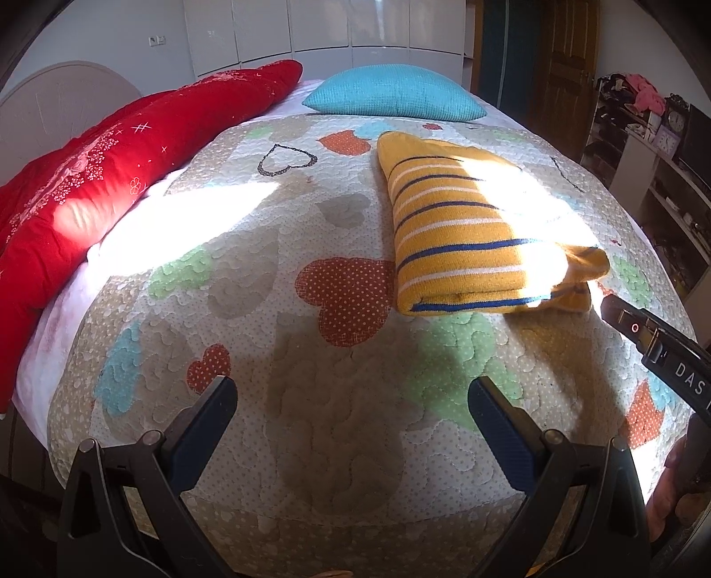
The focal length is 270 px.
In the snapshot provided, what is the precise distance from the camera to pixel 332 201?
1.041 ft

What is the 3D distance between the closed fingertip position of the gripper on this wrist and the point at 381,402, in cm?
5.2

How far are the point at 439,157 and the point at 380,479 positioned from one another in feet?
0.942

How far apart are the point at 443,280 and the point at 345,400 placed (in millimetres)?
103

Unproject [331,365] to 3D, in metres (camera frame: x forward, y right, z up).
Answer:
(0.185, -0.015, -0.047)

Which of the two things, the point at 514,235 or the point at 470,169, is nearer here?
the point at 514,235

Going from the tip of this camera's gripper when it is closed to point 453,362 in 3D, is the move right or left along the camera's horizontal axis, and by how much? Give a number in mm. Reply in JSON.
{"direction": "right", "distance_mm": 71}

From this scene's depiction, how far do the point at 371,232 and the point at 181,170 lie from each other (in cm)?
44.3

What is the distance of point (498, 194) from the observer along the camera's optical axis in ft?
0.707

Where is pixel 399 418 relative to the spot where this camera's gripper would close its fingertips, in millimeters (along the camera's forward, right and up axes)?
(28, 30, -41)

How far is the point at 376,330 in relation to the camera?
0.656 ft

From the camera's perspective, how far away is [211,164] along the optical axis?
42.4 cm

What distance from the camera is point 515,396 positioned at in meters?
0.159

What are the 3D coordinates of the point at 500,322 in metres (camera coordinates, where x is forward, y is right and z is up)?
(0.199, 0.120, -0.020)

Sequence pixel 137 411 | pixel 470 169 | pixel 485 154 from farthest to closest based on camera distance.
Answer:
pixel 485 154 → pixel 470 169 → pixel 137 411

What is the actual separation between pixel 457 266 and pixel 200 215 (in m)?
0.325

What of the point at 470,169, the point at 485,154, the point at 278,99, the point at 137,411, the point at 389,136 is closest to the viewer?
the point at 137,411

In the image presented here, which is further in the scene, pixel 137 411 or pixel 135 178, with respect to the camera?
pixel 135 178

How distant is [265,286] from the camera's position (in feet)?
0.774

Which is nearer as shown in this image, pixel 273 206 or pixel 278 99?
pixel 273 206

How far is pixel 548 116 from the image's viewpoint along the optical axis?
1764mm

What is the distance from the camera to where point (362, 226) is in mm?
282

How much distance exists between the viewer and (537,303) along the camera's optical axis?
7.35 inches

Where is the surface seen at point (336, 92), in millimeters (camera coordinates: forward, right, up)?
(492, -37, 465)

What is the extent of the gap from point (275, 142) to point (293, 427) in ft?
1.662

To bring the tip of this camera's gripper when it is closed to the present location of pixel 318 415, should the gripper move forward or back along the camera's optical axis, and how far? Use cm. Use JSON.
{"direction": "forward", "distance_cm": 3.1}

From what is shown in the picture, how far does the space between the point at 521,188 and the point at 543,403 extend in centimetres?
20.6
